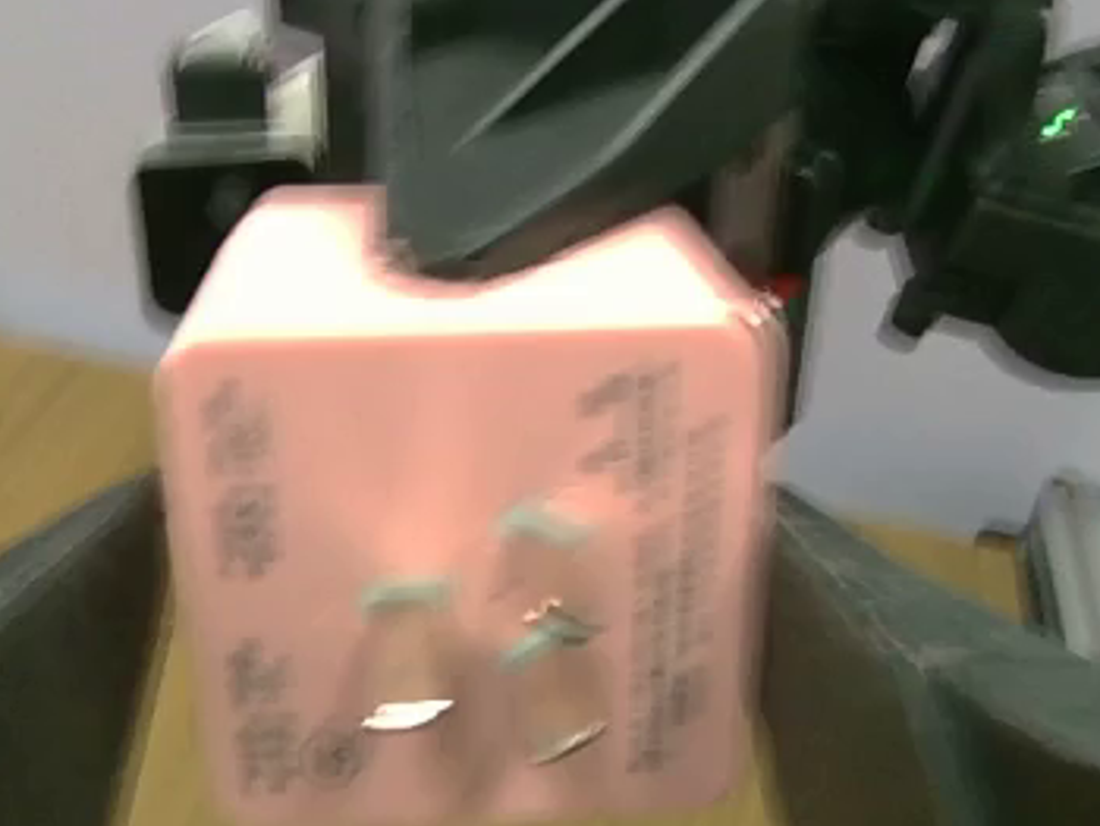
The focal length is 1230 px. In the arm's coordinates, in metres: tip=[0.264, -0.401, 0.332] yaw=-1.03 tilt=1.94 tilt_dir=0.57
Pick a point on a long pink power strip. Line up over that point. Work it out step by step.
Long pink power strip: at (469, 507)
Going straight down, the gripper lands at: (447, 500)
Offset right in the picture ≈ 0.001 m
Offset up in the picture ≈ -0.023 m
Picture right, in the arm's axes = (cos(yaw), sin(yaw)) = (cos(-1.03), sin(-1.03)) = (0.515, -0.857)
Picture up, in the arm's axes = (-sin(yaw), cos(yaw)) = (0.857, 0.515)
Move = offset right × picture right + offset up × picture up = 0.001 × (0.515, -0.857) + (-0.023) × (0.857, 0.515) = (-0.019, -0.013) m
New position = tip + move = (0.264, -0.401) + (-0.019, -0.013) = (0.245, -0.414) m
Distance to move = √((-0.019)² + (-0.013)²) = 0.023 m
Lined up before moving (within 0.02 m)? 0.023 ≥ 0.02, so no
